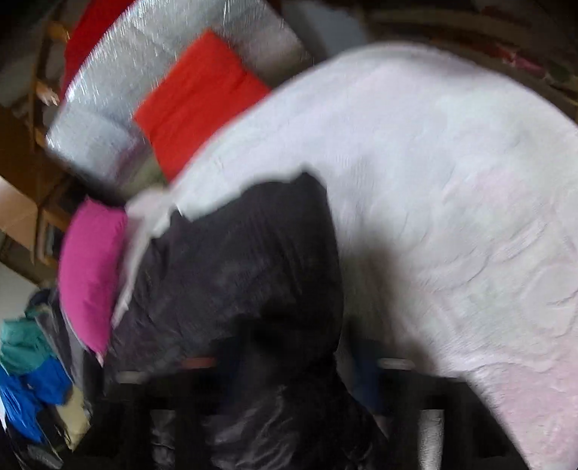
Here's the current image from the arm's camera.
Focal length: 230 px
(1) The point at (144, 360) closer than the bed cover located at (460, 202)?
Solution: No.
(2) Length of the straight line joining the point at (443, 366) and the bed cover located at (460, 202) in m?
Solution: 0.104
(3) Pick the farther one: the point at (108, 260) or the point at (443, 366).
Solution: point at (108, 260)
